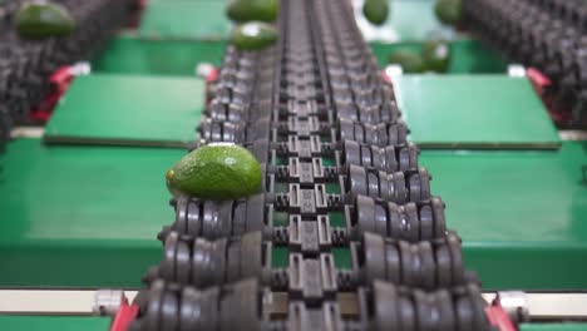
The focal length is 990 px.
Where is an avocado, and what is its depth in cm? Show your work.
Position in the image: (216, 173)
Edges: (166, 176), (260, 169)
Size in pixels = sqrt((260 - 166)^2 + (176 - 169)^2) = 94 px
True size: about 10.0 cm
Distance from the camera = focal length * true size / size in pixels = 990 * 10.0 / 94 = 105.3 cm
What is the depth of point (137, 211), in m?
1.301
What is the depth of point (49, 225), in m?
1.275
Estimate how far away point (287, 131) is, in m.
1.246
